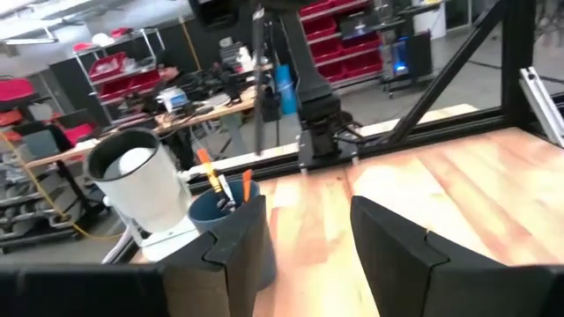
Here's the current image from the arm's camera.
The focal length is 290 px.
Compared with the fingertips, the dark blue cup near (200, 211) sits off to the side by 11.0 centimeters left.
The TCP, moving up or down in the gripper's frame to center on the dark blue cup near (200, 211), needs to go 11.7 centimeters down.
